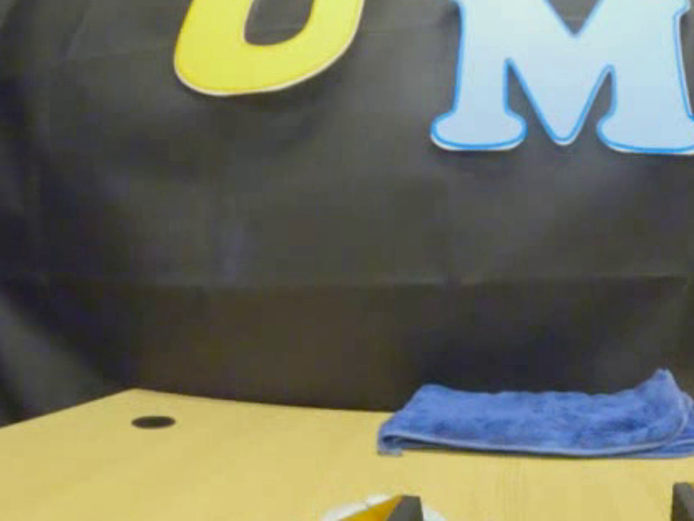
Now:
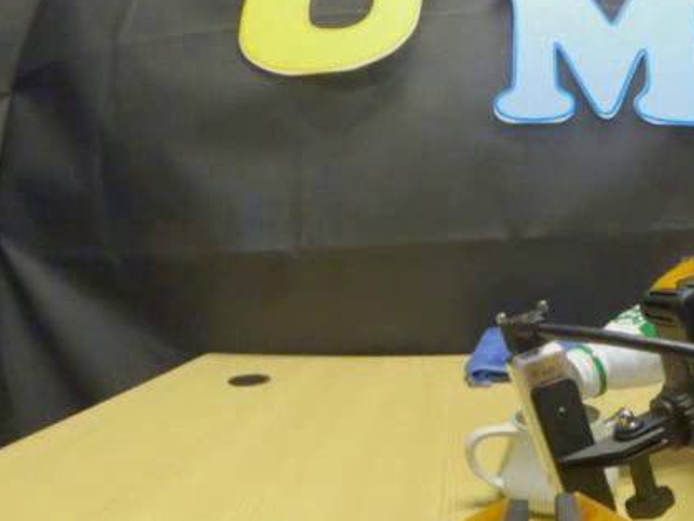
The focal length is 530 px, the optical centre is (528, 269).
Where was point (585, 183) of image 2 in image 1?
[536, 220]
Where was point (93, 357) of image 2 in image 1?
[26, 380]
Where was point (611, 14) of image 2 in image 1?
[574, 26]
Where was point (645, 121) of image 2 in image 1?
[609, 149]
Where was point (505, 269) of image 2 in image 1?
[443, 320]
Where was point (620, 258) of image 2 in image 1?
[582, 310]
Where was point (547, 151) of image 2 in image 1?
[493, 183]
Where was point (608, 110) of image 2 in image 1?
[565, 135]
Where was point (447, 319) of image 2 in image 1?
[377, 372]
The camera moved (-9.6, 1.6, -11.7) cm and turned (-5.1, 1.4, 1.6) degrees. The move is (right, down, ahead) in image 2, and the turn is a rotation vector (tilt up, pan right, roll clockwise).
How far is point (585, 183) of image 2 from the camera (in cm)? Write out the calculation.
Same point in image 1: (536, 220)
Lens distortion: too large to triangulate
Depth by eye ≈ 78.4 cm
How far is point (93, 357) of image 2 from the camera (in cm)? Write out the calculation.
Same point in image 1: (26, 380)
Lens distortion: too large to triangulate
Depth by eye ≈ 68.2 cm
